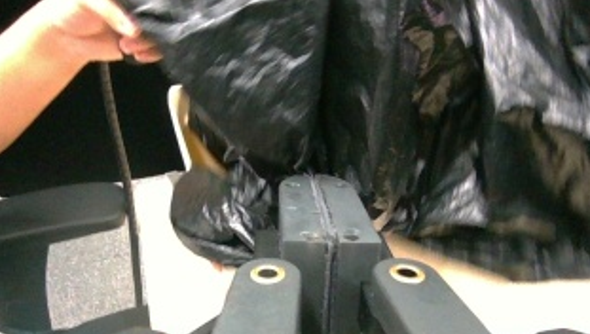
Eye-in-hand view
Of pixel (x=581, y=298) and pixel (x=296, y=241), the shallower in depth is pixel (x=296, y=241).
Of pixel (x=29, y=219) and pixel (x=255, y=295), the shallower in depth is pixel (x=255, y=295).
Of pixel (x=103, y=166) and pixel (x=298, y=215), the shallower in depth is pixel (x=298, y=215).
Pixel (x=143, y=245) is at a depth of 53.7 cm.
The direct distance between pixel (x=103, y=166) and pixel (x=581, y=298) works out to 137.1 cm.
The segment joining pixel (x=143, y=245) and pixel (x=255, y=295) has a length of 51.6 cm.
